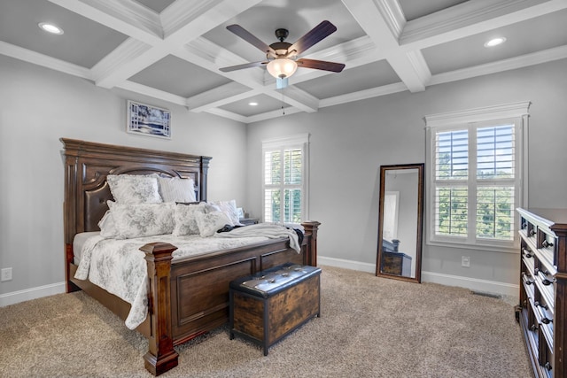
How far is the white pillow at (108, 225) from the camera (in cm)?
301.7
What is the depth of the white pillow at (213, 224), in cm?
306.0
